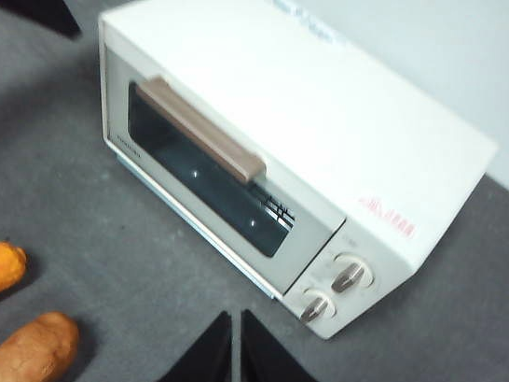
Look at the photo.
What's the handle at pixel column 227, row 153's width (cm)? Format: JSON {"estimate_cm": 2.4}
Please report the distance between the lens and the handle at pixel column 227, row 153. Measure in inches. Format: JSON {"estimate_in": 13.7}
